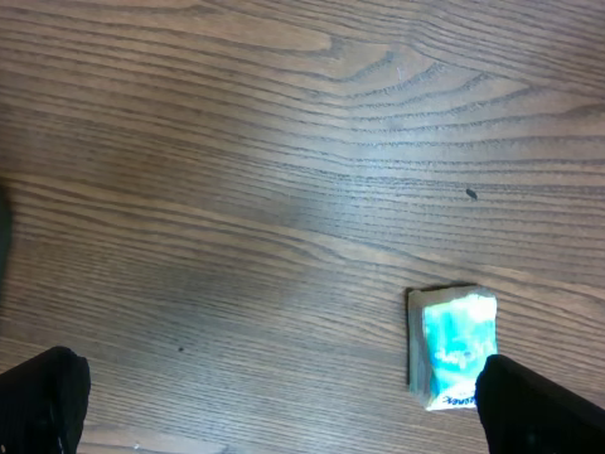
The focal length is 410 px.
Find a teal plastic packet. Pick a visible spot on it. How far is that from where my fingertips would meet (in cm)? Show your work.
Where the fingertips would meet: pixel (276, 373), depth ≈ 9.5 cm
Teal plastic packet: pixel (450, 313), depth ≈ 24.9 cm
Ahead = object depth - fingertip depth = 24.9 - 9.5 = 15.4 cm
Right of the fingertips ≈ 10.5 cm
Down from the fingertips ≈ 1.8 cm
Straight-line distance = √(ahead² + right² + down²) = √(15.4² + 10.5² + 1.8²) = 18.7 cm
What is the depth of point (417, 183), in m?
0.265
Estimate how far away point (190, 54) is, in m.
0.250
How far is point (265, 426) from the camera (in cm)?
28.8
